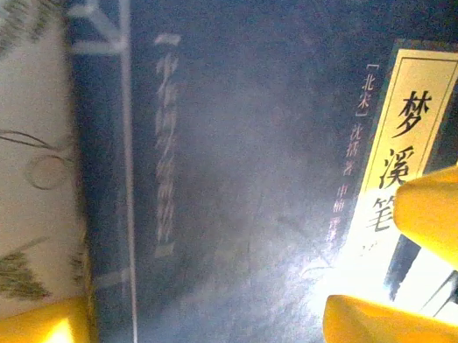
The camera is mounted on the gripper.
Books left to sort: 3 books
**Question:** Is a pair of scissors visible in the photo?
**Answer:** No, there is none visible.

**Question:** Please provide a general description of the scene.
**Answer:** A book with Chinese characters on its cover occupies most of the view, with its large title printed on a label at the right. Parts of the gripper appear at the edges, and a patterned surface is visible along the left side.

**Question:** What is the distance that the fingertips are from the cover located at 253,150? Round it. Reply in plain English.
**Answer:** The fingertips are 2 inches from the cover located at 253,150.

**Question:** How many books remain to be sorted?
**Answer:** There are 3 books left to sort.

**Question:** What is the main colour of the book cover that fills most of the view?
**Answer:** The book cover is mainly dark blue.

